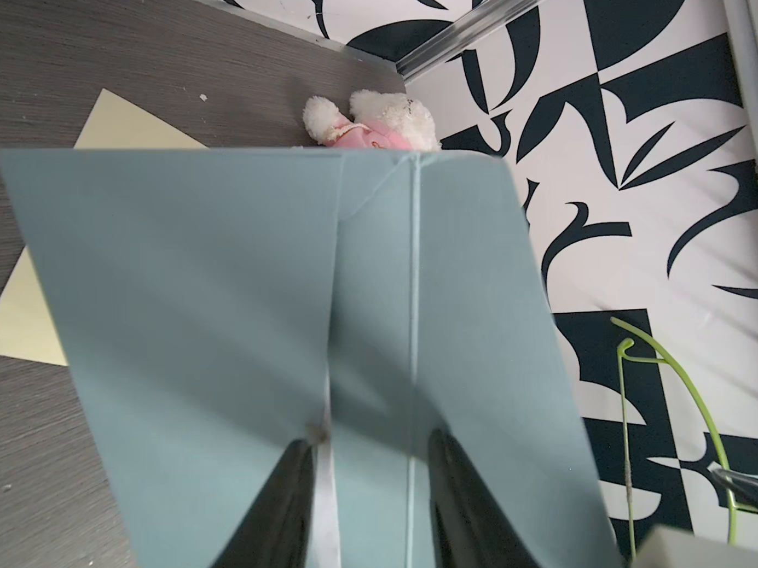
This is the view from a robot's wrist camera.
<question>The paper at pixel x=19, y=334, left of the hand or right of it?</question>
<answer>Left, as far as I can tell.</answer>
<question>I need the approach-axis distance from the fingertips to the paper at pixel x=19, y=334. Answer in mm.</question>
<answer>150 mm ahead.</answer>
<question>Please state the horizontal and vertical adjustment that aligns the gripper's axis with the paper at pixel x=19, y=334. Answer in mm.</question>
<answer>Go 253 mm left and 82 mm down.</answer>
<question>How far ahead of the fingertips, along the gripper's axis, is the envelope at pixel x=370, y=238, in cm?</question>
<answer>About 1.2 cm along the axis.</answer>
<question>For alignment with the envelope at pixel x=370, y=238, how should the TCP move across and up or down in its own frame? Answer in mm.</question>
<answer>Shift 1 mm right and 54 mm up.</answer>
